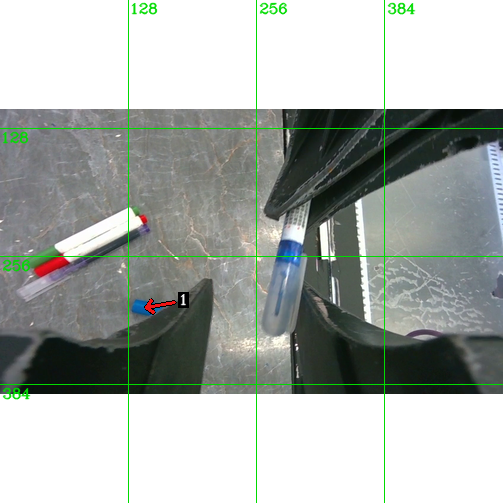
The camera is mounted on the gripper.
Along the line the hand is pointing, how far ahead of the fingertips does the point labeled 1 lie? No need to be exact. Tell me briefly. Around 0.05 m to go.
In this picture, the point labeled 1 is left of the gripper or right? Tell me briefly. left
